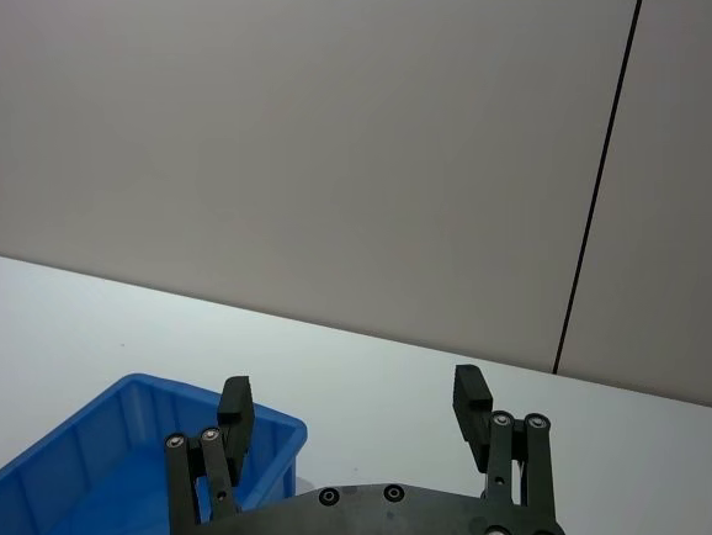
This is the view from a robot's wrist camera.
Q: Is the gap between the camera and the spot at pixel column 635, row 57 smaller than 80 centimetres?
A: Yes.
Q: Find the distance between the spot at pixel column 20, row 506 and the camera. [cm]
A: 33.2
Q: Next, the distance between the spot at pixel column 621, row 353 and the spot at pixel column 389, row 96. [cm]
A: 38.3
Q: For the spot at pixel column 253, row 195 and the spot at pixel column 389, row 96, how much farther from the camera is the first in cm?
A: 10.2
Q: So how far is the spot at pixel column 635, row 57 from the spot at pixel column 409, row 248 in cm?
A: 29.0
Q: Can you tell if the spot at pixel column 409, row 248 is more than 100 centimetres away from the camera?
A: No.
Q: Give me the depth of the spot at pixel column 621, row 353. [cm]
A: 54.8
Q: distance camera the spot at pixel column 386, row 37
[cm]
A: 50.8
